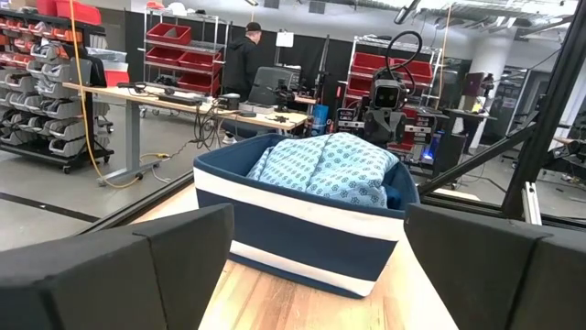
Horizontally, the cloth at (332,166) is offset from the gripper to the right.
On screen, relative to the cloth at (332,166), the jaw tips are lower.
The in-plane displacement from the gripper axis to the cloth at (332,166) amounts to 4.1 cm right and 8.6 cm down.
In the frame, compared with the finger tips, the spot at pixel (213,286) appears lower.
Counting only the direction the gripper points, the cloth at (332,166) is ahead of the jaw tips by 29.8 cm.
